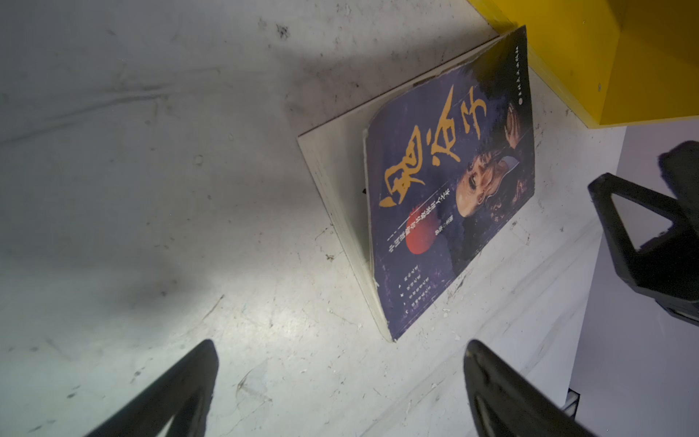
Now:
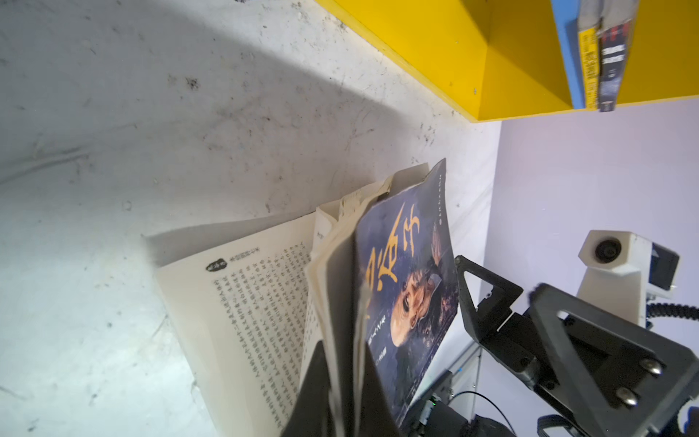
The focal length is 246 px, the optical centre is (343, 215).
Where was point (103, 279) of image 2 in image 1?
[164, 239]
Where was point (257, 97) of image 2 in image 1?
[348, 58]
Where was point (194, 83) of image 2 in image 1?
[284, 32]
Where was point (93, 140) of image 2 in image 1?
[175, 80]
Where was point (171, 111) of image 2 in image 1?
[257, 59]
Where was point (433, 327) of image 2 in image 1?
moved
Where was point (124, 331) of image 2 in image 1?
[177, 304]
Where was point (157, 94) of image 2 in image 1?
[245, 39]
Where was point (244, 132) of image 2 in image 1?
[329, 96]
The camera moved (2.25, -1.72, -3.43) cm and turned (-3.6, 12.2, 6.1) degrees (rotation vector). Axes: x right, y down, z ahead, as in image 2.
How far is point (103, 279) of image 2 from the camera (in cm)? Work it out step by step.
Same point in image 1: (164, 239)
Lens distortion: small
With the camera's turn undone = (164, 239) rotated by (3.6, -12.2, -6.1) degrees = (73, 253)
Shift in x = 73 − 103 = -30 px
Pixels from centre = 73 − 343 = -270 px
Depth = (focal length × move right − pixels from centre × move ahead) / shift = (246 × 2.25 − (-270) × (-3.43)) / (-30) = (553.5 − 926.1) / (-30) = -372.6 / (-30) = 12.4 cm
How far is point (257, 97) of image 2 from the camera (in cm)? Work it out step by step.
Same point in image 1: (348, 58)
Lens distortion: small, but non-square pixels can throw off triangulation
Depth by eye ≈ 16.9 cm
